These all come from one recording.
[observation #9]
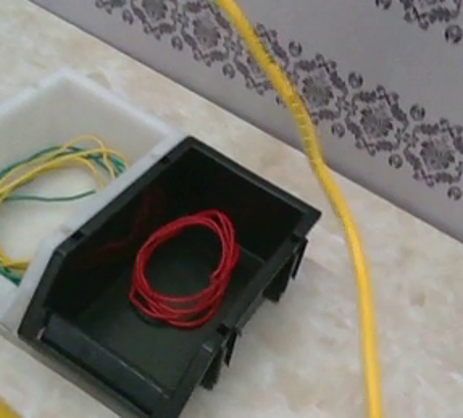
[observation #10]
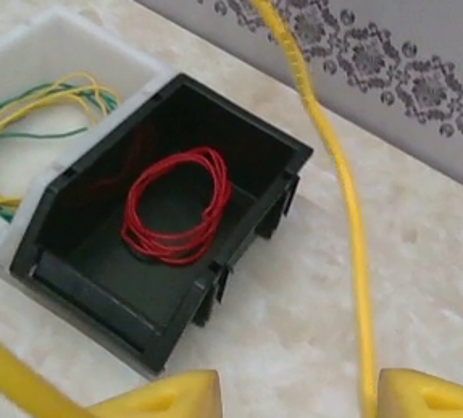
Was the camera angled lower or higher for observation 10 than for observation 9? lower
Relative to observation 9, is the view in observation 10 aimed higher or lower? lower
